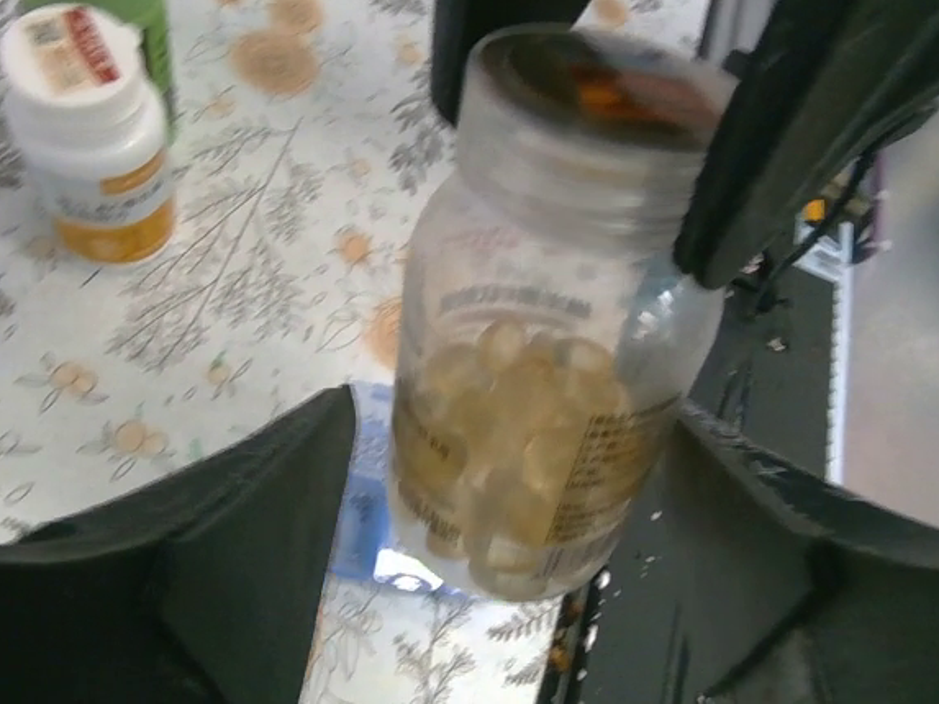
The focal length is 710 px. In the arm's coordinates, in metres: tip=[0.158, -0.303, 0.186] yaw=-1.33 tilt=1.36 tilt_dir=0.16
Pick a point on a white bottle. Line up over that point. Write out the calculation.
White bottle: at (84, 105)
Going straight down, the gripper lands at: (499, 407)
Error right in the image: about -0.117 m
Error up in the image: about 0.109 m
Image right, in the arm's axes = (cos(yaw), sin(yaw)) = (cos(-1.33), sin(-1.33)) = (0.238, -0.971)
Image up, in the arm's axes = (-sin(yaw), cos(yaw)) = (0.971, 0.238)
Move = error right * image right + error up * image up = -0.117 * (0.238, -0.971) + 0.109 * (0.971, 0.238) = (0.078, 0.140) m
Goal = tip + move = (0.158, -0.303) + (0.078, 0.140) = (0.236, -0.163) m
Length of the move = sqrt(0.078^2 + 0.140^2) = 0.160 m
Already lined up (within 0.02 m)? 0.160 >= 0.02, so no
